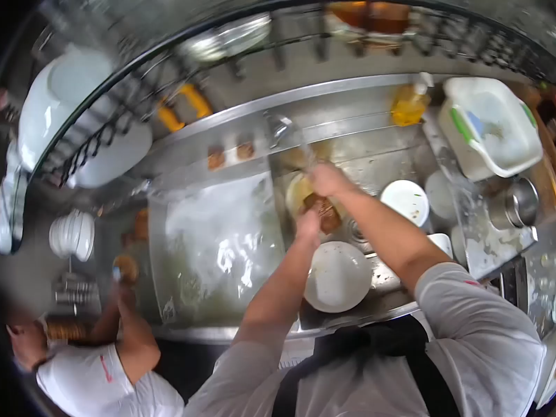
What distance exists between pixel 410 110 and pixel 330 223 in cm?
41.2

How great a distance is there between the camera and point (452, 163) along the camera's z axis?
497 millimetres

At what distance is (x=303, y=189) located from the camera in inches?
32.34

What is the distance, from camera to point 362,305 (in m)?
0.557

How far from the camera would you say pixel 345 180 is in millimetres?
472

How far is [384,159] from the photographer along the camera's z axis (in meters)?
0.752

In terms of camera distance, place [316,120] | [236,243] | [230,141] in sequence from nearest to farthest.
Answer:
[316,120]
[230,141]
[236,243]

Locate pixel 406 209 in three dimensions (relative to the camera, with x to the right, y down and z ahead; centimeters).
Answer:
(46.4, 0.7, 67.5)

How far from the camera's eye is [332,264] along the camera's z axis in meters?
0.654

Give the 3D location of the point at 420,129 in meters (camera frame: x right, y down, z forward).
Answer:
(0.483, -0.272, 0.580)

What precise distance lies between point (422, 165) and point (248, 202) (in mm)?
687

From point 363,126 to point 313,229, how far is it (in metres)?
0.406

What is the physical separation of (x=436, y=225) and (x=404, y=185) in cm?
20.3

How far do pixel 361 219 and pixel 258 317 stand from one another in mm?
274

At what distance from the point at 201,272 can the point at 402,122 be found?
0.896 meters

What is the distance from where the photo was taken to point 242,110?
55.0cm

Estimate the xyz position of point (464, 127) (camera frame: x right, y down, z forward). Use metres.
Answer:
(0.461, -0.204, 0.355)

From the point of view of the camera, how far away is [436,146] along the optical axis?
1.745 ft

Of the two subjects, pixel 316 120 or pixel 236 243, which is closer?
pixel 316 120

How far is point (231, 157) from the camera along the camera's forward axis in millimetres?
695

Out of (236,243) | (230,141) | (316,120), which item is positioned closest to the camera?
(316,120)

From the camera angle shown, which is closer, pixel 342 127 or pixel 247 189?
pixel 342 127
